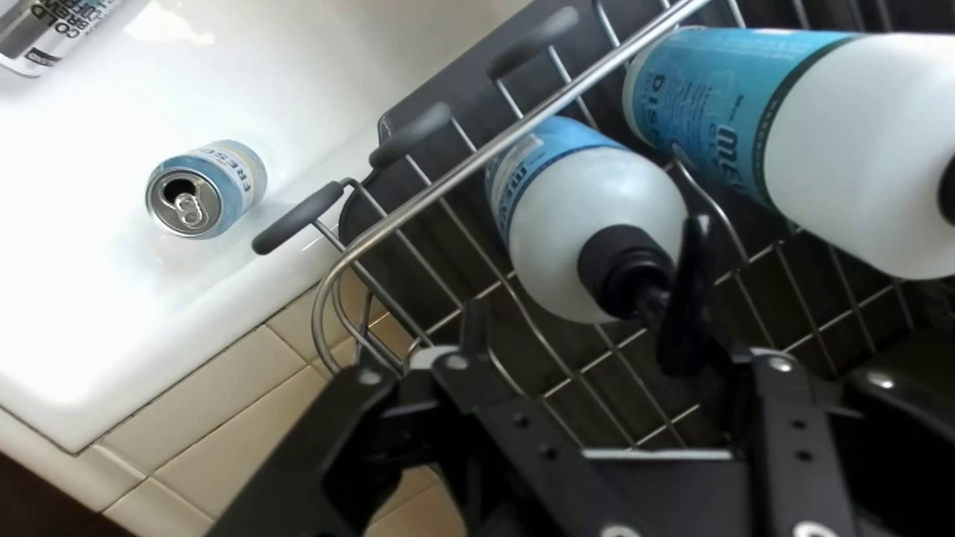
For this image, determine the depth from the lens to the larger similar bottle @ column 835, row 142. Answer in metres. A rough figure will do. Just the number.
0.16
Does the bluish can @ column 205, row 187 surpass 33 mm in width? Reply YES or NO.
YES
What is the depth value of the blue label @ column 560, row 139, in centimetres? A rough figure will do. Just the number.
22
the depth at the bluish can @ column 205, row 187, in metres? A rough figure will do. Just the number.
0.41
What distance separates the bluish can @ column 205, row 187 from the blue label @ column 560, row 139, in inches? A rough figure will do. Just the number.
12
